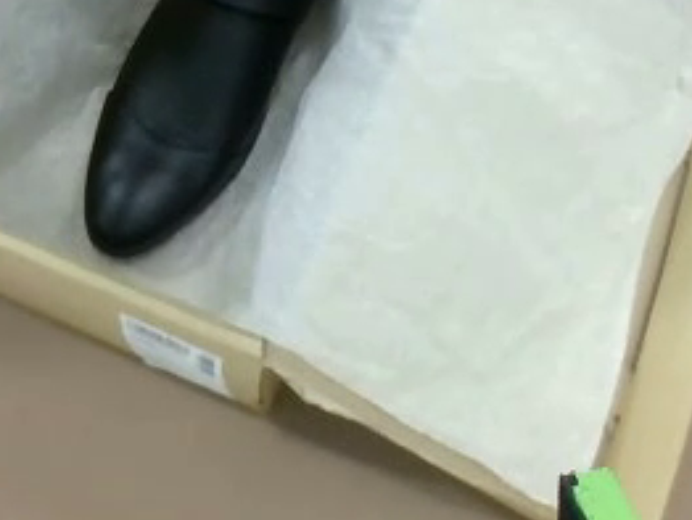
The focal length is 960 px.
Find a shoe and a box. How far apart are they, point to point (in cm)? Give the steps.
Shoe: at (194, 88), depth: about 50.1 cm
Box: at (175, 339), depth: about 41.1 cm
Offset across the image: about 12.2 cm
Depth offset = 50.1 - 41.1 = 9.0 cm
Straight-line distance = sqrt(offset across the image^2 + depth offset^2) = sqrt(12.2^2 + 9.0^2) = 15.2 cm
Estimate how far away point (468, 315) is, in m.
0.432
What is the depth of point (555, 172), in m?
0.468
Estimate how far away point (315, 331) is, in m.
0.388
